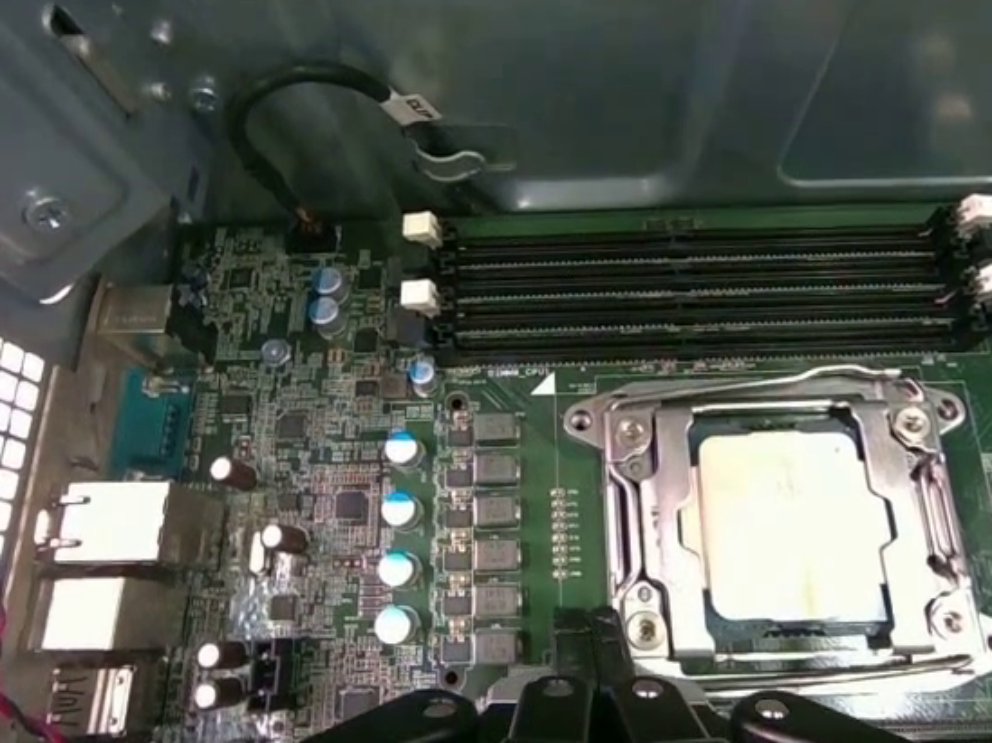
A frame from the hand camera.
1. In the real world, how wide is the dull silver square cpu?
4.5 cm
2. For the log: distance between the dull silver square cpu seen at x=786, y=519 and the closed silvery metal cpu cover seen at x=651, y=523?
3.2 cm
